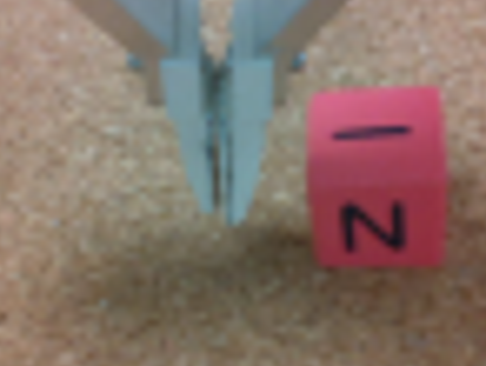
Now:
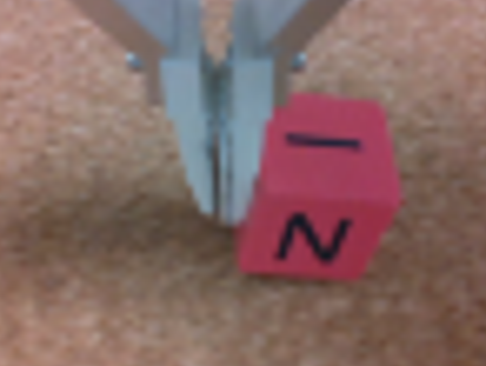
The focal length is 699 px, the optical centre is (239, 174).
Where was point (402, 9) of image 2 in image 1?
out of view
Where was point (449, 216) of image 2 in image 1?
out of view
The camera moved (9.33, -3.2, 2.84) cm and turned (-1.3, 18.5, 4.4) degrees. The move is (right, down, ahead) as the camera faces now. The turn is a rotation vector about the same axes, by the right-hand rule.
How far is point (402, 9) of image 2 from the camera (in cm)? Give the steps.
Same point in image 1: out of view, so can't triangulate
Estimated depth ≈ 26.3 cm
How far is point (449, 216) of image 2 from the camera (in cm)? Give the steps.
Same point in image 1: out of view, so can't triangulate
Estimated depth ≈ 20.4 cm
